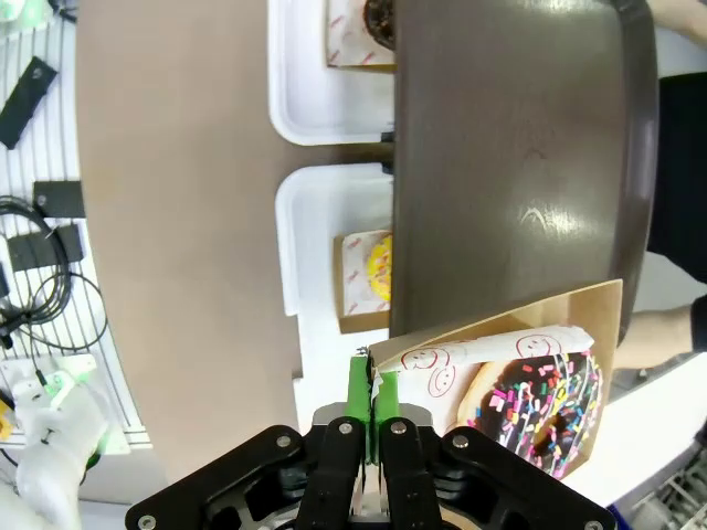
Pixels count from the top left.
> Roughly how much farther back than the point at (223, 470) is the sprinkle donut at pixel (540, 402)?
It's 72 millimeters farther away.
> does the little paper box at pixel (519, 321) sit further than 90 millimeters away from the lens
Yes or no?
Yes.
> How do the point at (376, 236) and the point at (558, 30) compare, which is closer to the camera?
That's the point at (558, 30).
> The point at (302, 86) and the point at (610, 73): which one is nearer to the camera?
The nearer one is the point at (610, 73).
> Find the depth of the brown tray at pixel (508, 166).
Looks like 304 millimeters.
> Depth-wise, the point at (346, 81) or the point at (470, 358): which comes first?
The point at (470, 358), by the look of it.
